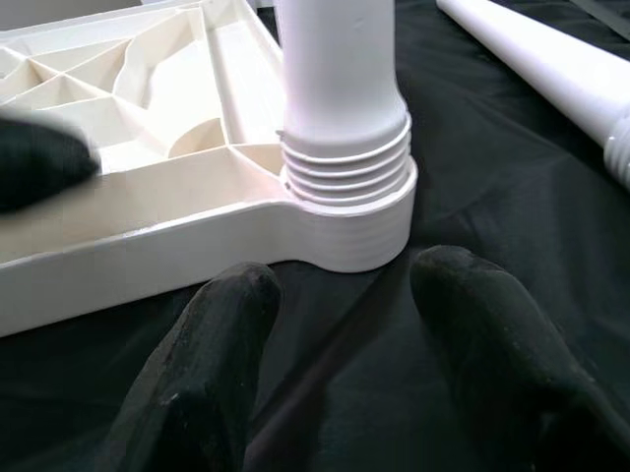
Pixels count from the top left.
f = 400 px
Say the depth of pixel (383, 372). [m] Answer in JSON.
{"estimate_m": 0.124}
Can you tell if pixel (283, 203) is closer to the camera than pixel (319, 96)? Answer in JSON.
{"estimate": false}
Length of the straight line joining pixel (383, 71) and pixel (477, 296), in m? Answer in JSON.
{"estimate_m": 0.080}
Say the depth of pixel (477, 296). [m] Answer in JSON.
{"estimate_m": 0.069}
